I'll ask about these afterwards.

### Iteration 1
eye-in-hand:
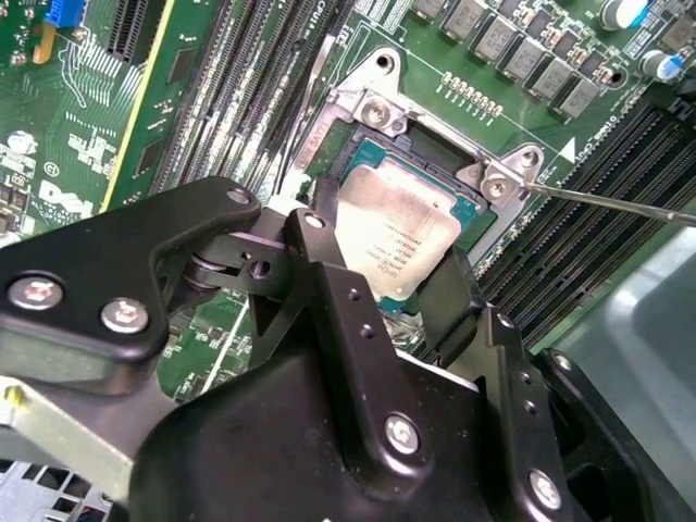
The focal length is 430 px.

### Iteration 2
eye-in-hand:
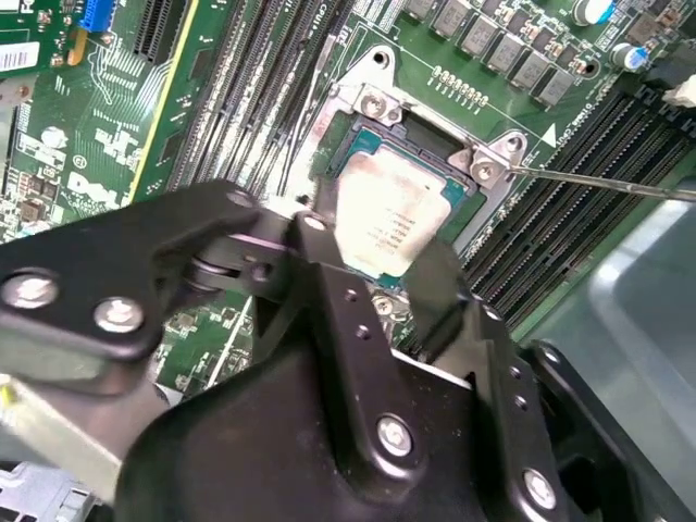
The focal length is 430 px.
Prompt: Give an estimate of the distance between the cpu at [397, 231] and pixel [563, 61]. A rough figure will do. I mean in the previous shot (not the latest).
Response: About 71 mm.

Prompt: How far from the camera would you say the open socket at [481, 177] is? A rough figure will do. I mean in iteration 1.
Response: About 143 mm.

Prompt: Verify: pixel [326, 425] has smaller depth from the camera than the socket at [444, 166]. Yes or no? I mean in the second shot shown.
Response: Yes.

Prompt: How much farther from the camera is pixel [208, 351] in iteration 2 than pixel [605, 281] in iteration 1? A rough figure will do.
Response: 52 mm.

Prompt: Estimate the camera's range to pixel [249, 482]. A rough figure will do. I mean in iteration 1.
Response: About 56 mm.

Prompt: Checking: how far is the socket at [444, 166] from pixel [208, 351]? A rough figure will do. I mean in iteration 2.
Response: About 143 mm.

